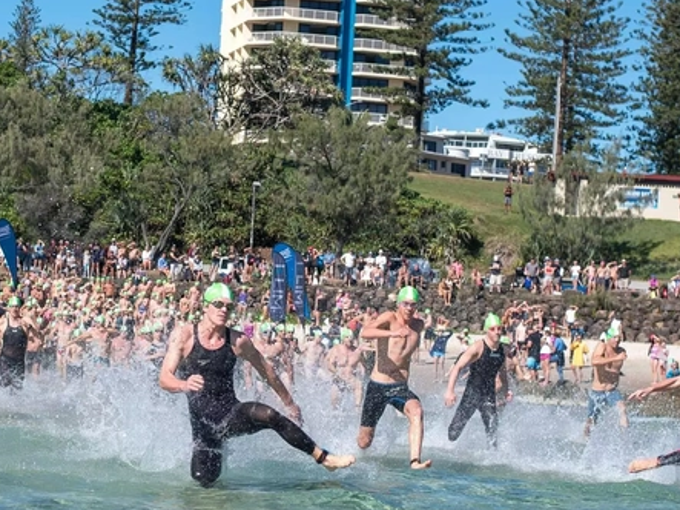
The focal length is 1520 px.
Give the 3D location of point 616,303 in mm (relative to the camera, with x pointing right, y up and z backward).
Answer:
(7691, -1354, -43574)

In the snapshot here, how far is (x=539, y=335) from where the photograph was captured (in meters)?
34.8

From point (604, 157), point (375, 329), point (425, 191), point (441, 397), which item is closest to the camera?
point (375, 329)

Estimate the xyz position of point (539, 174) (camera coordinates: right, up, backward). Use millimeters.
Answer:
(7125, 2898, -55668)

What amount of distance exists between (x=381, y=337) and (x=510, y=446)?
3.33m

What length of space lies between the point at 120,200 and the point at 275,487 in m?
41.1

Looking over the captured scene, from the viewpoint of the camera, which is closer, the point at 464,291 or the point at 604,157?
the point at 464,291

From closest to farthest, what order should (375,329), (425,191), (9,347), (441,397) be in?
(375,329) < (9,347) < (441,397) < (425,191)

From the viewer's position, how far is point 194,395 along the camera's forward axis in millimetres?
10965

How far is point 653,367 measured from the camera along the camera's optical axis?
115ft

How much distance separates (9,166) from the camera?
50954 mm

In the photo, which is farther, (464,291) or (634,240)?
(634,240)

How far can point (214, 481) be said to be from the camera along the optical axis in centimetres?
1181

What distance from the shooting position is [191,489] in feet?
39.5

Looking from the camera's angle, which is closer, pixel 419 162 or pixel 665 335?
pixel 665 335

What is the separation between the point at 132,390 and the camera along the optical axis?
61.8 ft

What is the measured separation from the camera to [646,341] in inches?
1656

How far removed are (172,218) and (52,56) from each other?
19.3 m

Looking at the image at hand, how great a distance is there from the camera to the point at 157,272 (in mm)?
44878

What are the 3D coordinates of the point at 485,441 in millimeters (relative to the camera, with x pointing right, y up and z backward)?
(1518, -1956, -16191)

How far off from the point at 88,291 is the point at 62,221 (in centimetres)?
1594

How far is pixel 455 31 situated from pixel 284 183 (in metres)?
16.1

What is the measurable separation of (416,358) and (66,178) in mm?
19837
